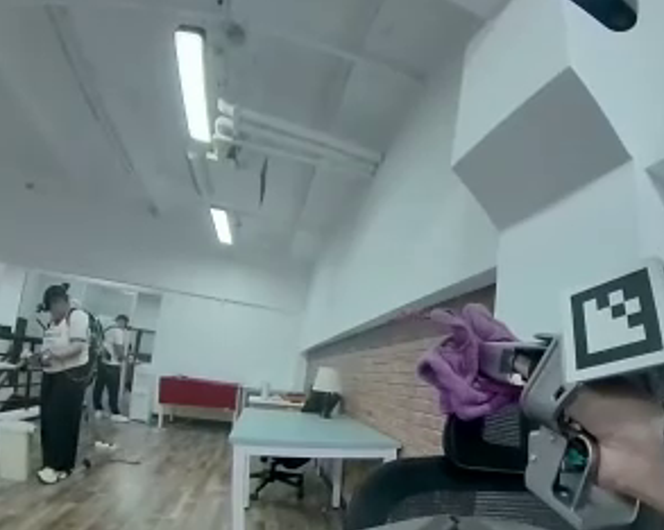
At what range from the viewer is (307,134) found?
2.818 metres

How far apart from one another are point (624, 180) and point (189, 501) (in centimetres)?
313.0

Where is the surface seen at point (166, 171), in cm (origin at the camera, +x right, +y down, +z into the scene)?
(-204.6, -118.3, 440.2)

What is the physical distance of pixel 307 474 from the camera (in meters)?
3.128

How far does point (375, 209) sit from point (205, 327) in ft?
12.212

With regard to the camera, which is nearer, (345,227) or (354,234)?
(354,234)

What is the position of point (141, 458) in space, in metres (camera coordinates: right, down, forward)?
(-2.118, 1.842, 3.231)

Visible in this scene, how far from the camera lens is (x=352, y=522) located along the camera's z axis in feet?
0.828

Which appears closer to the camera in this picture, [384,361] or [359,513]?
[359,513]

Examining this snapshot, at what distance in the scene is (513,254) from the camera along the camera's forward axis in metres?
0.764

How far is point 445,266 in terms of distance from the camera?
1.260 meters

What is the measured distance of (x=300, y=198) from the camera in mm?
4352

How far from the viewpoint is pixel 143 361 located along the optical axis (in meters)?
5.323

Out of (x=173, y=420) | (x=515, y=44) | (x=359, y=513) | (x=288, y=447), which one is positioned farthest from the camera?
(x=173, y=420)

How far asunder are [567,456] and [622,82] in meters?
0.768

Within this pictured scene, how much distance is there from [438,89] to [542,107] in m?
1.624

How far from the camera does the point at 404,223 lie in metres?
1.893

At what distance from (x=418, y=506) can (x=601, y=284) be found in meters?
0.253

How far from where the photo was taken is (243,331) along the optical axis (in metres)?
5.329

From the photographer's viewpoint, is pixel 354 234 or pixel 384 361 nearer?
pixel 384 361

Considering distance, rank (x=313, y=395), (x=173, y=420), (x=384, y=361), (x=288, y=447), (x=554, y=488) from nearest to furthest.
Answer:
(x=554, y=488) → (x=288, y=447) → (x=384, y=361) → (x=313, y=395) → (x=173, y=420)

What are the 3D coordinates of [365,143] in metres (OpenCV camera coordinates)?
(0.262, -1.073, 3.089)

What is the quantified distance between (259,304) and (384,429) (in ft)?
12.659
